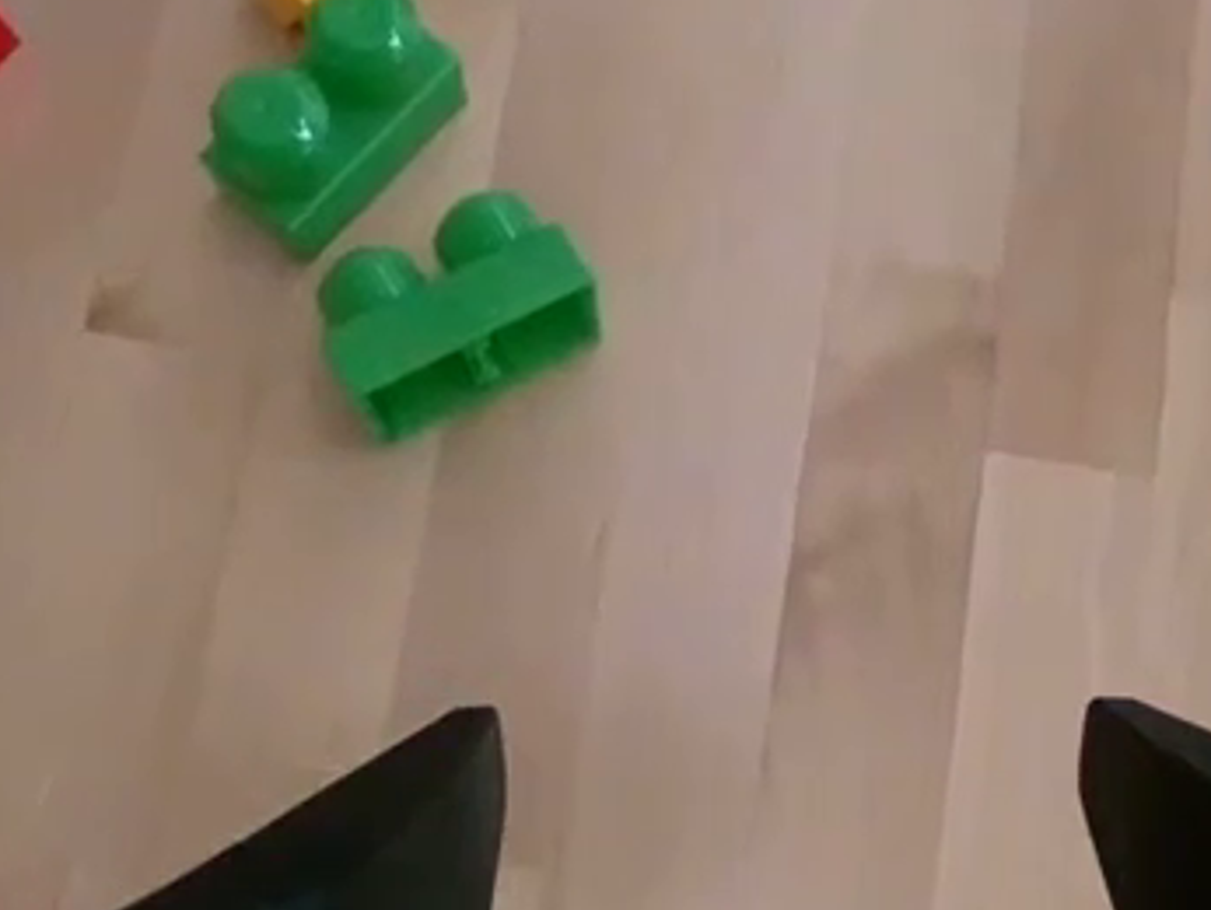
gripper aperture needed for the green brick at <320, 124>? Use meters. I'd put it at 0.038 m.
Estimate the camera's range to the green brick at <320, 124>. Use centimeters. 26.3 cm or so.
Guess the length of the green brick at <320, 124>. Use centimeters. Maybe 6.1 cm.
